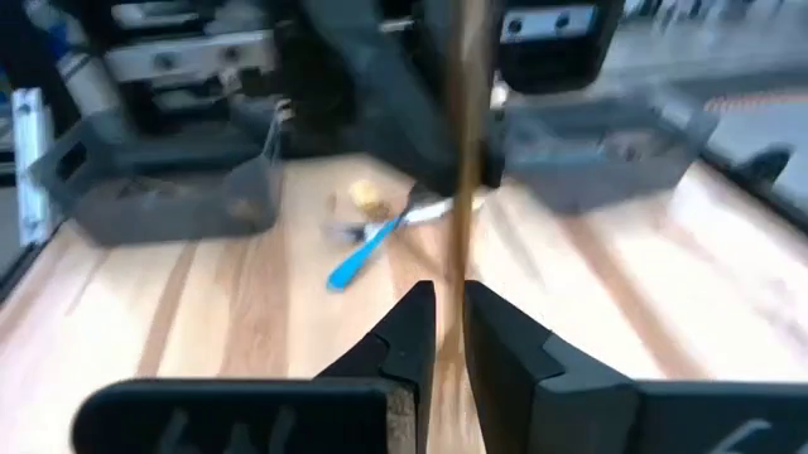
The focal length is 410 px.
Please say distance from gripper finger tip until the turquoise handle at pixel (344, 275). No need to be exact. Write numbers in words.
Answer: Twenty-six centimetres
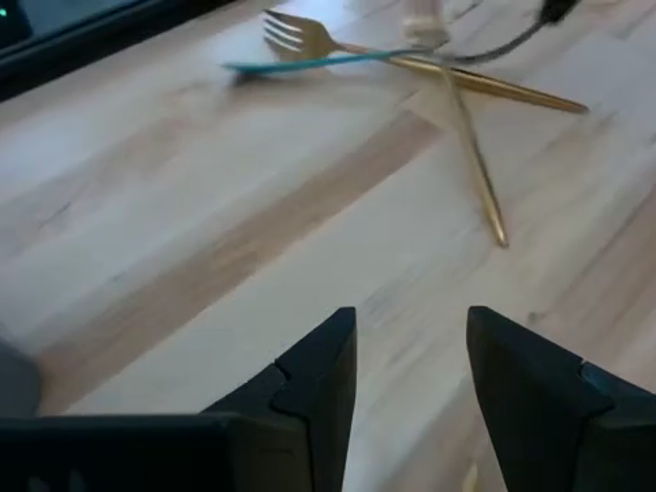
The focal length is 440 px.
Please say distance from gripper finger tip until the turquoise handle at pixel (245, 67). No need to be exact. Write numbers in words.
Answer: Twenty-five centimetres
